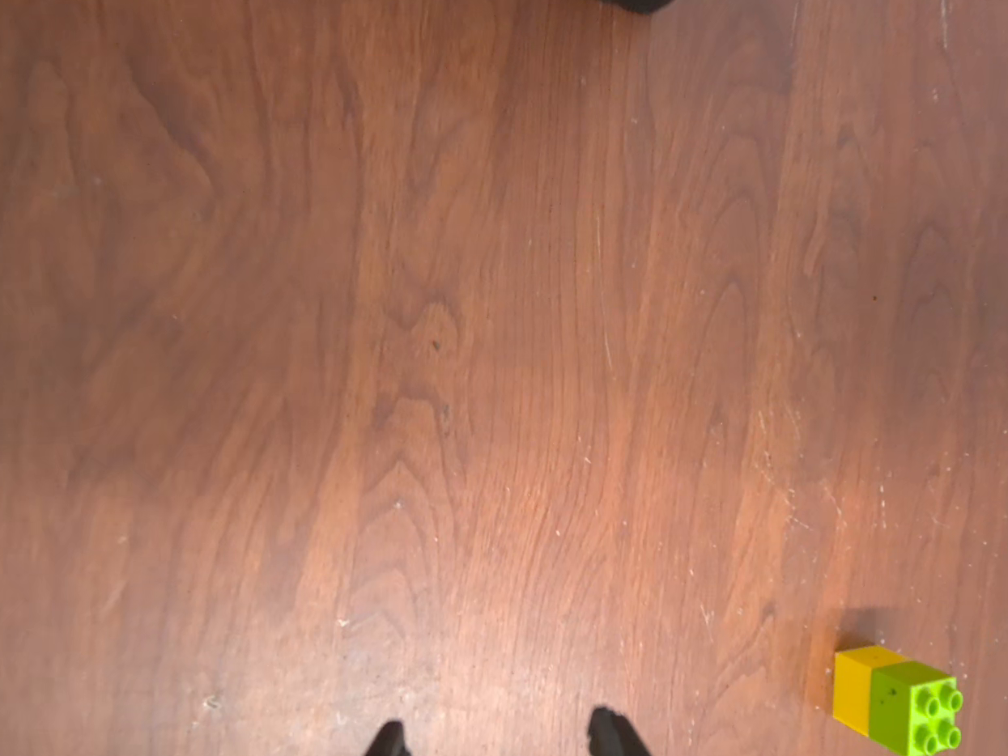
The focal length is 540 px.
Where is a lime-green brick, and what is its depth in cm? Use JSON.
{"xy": [918, 700], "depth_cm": 24.5}
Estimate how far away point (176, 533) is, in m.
0.169
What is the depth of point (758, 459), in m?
0.250
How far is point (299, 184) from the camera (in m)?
0.178
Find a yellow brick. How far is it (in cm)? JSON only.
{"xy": [853, 663], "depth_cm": 26.6}
